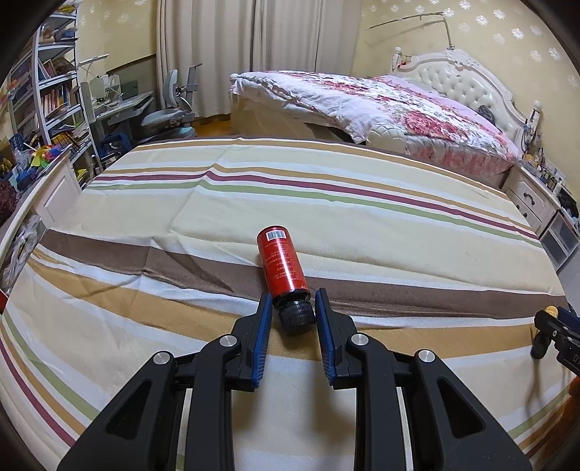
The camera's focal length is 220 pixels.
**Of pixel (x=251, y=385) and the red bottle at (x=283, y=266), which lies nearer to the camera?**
pixel (x=251, y=385)

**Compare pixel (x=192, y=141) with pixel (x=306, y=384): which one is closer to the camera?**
pixel (x=306, y=384)

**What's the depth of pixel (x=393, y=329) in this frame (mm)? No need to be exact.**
128 mm

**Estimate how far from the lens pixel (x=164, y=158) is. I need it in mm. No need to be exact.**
284 mm

